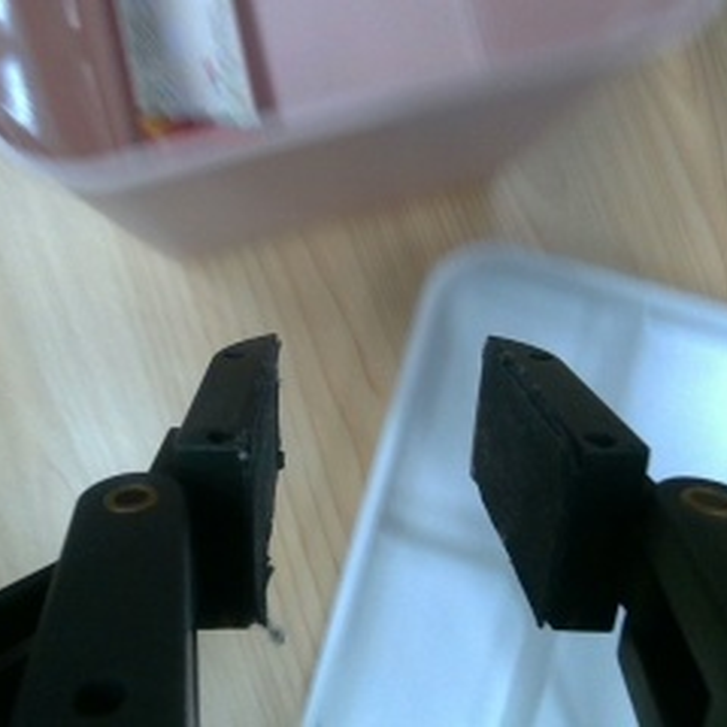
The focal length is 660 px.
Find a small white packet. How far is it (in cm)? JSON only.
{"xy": [186, 62], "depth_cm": 25.3}
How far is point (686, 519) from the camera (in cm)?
6.6
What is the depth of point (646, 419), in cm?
26.0
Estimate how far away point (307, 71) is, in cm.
25.4
